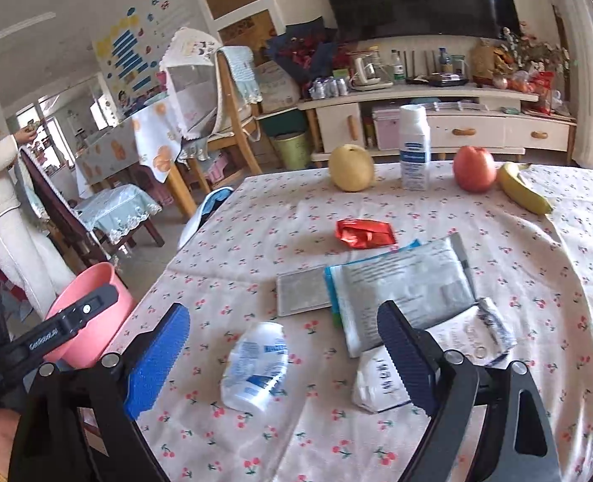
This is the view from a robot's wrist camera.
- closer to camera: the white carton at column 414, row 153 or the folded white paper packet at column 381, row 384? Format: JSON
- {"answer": "folded white paper packet"}
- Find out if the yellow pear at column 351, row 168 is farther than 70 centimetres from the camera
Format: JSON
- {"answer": false}
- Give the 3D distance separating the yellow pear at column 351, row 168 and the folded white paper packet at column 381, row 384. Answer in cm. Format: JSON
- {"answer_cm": 32.5}
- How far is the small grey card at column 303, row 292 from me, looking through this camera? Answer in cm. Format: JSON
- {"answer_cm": 28.4}
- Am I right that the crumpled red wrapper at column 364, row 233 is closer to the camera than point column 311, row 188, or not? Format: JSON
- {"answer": true}
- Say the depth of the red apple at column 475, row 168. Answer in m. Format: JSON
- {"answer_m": 0.317}
